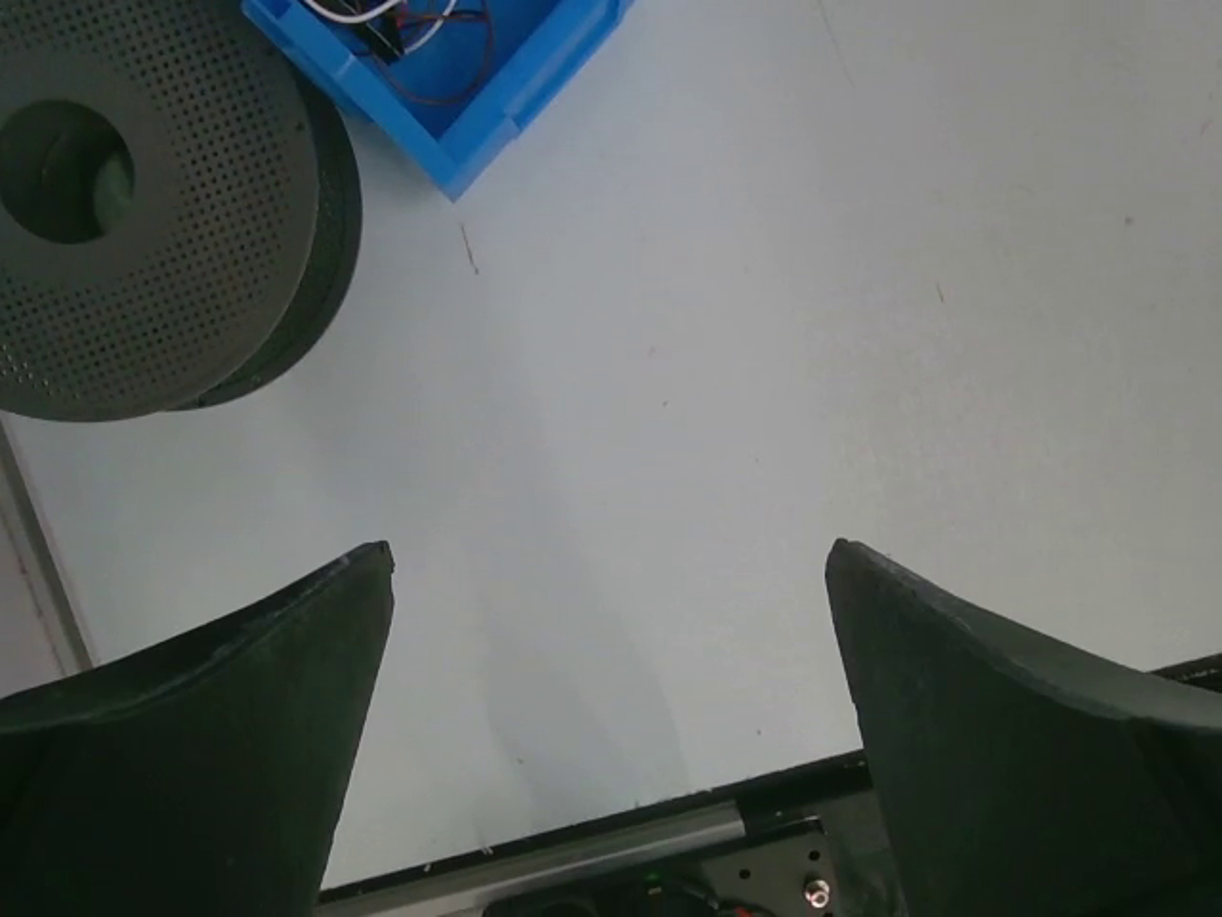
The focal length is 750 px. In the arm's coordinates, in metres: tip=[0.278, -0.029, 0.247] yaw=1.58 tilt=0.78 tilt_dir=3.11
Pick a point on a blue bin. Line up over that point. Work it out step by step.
Blue bin: pixel (545, 37)
Going straight down, the gripper lands at: (597, 450)
Offset right in the picture ~ -0.019 m
Offset up in the picture ~ 0.175 m
Picture right, in the arm's axes = (cos(yaw), sin(yaw)) = (cos(1.58), sin(1.58)) = (-0.009, 1.000)
Picture up, in the arm's axes = (-sin(yaw), cos(yaw)) = (-1.000, -0.009)
Move = offset right * picture right + offset up * picture up = -0.019 * (-0.009, 1.000) + 0.175 * (-1.000, -0.009) = (-0.175, -0.021) m
New position = tip + move = (0.278, -0.029) + (-0.175, -0.021) = (0.103, -0.050) m
Distance to move = sqrt((-0.175)**2 + (-0.021)**2) = 0.176 m
Already lined up (within 0.02 m)? 0.176 >= 0.02, so no
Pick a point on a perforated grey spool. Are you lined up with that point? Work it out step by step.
Perforated grey spool: pixel (125, 323)
Going straight down, the gripper lands at: (597, 450)
Offset right in the picture ~ -0.190 m
Offset up in the picture ~ 0.061 m
Picture right, in the arm's axes = (cos(yaw), sin(yaw)) = (cos(1.58), sin(1.58)) = (-0.009, 1.000)
Picture up, in the arm's axes = (-sin(yaw), cos(yaw)) = (-1.000, -0.009)
Move = offset right * picture right + offset up * picture up = -0.190 * (-0.009, 1.000) + 0.061 * (-1.000, -0.009) = (-0.059, -0.191) m
New position = tip + move = (0.278, -0.029) + (-0.059, -0.191) = (0.219, -0.220) m
Distance to move = sqrt((-0.059)**2 + (-0.191)**2) = 0.200 m
Lined up (within 0.02 m)? 0.200 >= 0.02, so no
